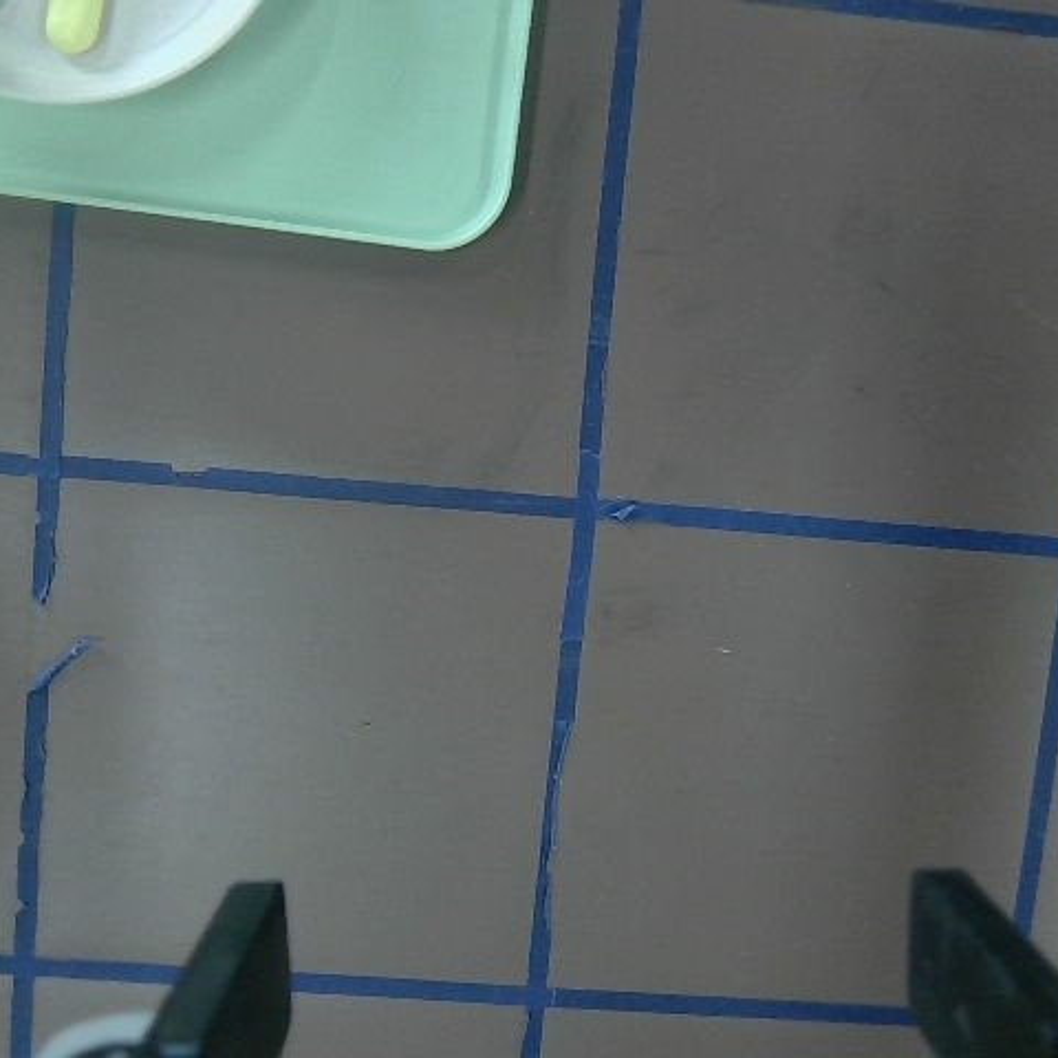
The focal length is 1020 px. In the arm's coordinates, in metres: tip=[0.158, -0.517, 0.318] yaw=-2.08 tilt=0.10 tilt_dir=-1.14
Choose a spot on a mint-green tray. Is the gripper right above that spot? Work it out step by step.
Mint-green tray: pixel (351, 120)
Where the gripper would land: (510, 639)
Gap right in the image ≈ -0.065 m
Gap up in the image ≈ 0.233 m
Image right, in the arm's axes = (cos(yaw), sin(yaw)) = (cos(-2.08), sin(-2.08)) = (-0.487, -0.873)
Image up, in the arm's axes = (-sin(yaw), cos(yaw)) = (0.873, -0.487)
Move = gap right × image right + gap up × image up = -0.065 × (-0.487, -0.873) + 0.233 × (0.873, -0.487) = (0.235, -0.057) m
Target = tip + move = (0.158, -0.517) + (0.235, -0.057) = (0.393, -0.574) m
Length of the move = √(0.235² + (-0.057)²) = 0.242 m
Lined up (within 0.02 m)? 0.242 ≥ 0.02, so no
